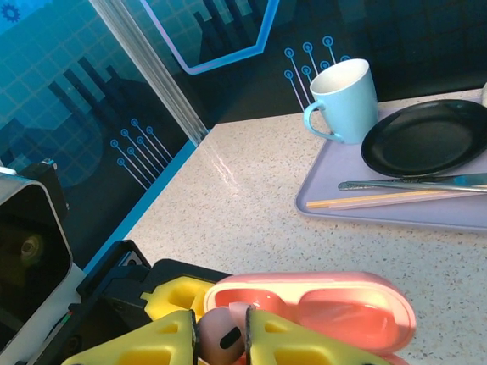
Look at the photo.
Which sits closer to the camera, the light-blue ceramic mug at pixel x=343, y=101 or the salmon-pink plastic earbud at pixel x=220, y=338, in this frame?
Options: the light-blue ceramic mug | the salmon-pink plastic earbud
the salmon-pink plastic earbud
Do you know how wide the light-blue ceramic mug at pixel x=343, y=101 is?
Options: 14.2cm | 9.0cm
9.0cm
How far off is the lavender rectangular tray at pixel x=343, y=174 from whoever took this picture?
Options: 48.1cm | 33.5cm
48.1cm
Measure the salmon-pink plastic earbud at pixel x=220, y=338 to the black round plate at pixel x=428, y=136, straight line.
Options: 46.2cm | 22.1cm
46.2cm
